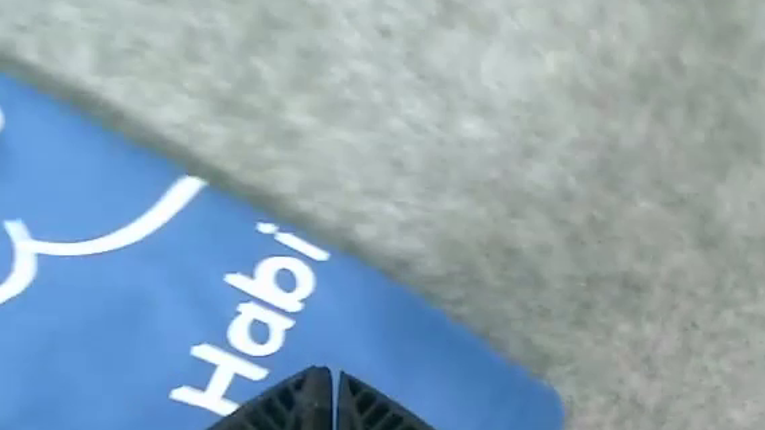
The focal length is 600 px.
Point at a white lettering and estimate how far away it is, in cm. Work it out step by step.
Location: (246, 329)
Endpoints: (233, 320), (282, 343)
Size in the image = √((282 - 233)² + (343 - 320)²) = 54 px
True size ≈ 1.5 cm
Depth = focal length × true size / size in the image = 600 × 1.5 / 54 = 16.7 cm
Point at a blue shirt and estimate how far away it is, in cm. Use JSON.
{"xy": [93, 370], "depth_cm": 16.4}
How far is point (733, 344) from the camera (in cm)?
18.2
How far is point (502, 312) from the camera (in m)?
0.174
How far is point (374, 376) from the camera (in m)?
0.169
